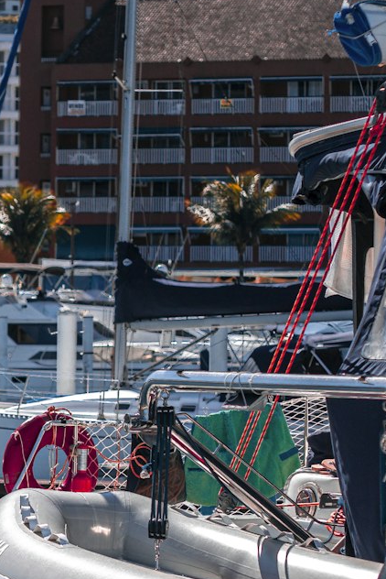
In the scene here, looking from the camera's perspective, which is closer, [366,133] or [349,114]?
[366,133]

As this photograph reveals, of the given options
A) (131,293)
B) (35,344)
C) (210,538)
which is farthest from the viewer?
(35,344)

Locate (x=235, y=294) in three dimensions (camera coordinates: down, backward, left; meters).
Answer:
(0.06, -21.12, -0.52)

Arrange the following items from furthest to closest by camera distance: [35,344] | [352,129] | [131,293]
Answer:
1. [35,344]
2. [131,293]
3. [352,129]

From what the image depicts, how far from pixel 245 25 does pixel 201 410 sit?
5174 centimetres

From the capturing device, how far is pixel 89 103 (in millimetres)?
75548

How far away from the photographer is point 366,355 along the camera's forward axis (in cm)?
948

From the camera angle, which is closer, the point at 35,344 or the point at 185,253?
the point at 35,344

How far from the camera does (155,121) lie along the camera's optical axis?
7422 centimetres

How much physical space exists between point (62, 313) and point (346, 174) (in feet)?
49.6

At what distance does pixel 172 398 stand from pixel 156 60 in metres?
47.3

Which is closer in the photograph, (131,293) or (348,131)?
(348,131)

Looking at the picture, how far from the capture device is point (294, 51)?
7353cm

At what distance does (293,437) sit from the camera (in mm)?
14858

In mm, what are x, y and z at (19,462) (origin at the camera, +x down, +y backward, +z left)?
(1202, -11922, 1208)

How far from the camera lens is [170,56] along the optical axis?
73.6 m

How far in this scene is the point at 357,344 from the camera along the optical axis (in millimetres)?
9615

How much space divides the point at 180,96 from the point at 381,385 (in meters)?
66.0

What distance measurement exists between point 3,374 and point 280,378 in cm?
2172

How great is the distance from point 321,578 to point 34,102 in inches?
2797

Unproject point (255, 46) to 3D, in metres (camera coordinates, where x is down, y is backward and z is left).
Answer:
(-10.40, -74.03, -2.68)

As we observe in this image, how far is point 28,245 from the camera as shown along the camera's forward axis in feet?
224

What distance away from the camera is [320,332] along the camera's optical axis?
83.9 ft
